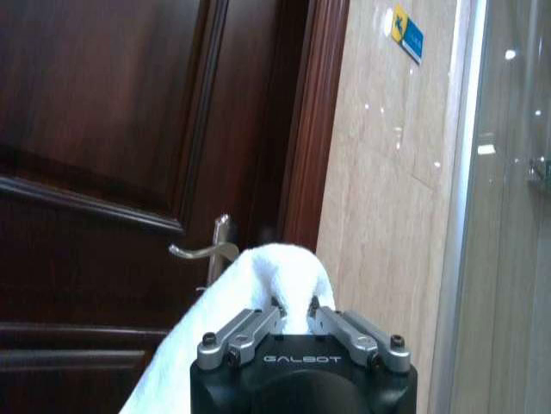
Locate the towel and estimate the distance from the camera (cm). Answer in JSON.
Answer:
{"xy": [267, 285], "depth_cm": 19.1}

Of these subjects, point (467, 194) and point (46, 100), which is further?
point (467, 194)

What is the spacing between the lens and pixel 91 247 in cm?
40.0

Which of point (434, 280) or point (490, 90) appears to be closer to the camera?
point (434, 280)

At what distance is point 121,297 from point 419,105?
699 millimetres

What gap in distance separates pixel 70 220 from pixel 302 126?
14.22 inches

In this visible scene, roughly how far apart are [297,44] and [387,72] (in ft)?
0.741

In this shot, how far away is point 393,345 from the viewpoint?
0.120 metres

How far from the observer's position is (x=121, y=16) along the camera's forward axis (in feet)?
1.373

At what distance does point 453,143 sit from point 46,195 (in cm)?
90.1

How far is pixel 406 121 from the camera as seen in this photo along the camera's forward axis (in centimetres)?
65.4

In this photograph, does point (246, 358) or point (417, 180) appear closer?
point (246, 358)

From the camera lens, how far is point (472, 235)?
78.5 cm

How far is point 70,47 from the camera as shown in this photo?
38.5 centimetres

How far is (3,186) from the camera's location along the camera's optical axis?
1.144 ft

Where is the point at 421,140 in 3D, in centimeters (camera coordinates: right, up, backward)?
(34.9, 12.8, -69.0)

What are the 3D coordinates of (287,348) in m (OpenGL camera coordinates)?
(0.004, -0.047, -0.127)

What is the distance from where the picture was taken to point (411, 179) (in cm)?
66.9
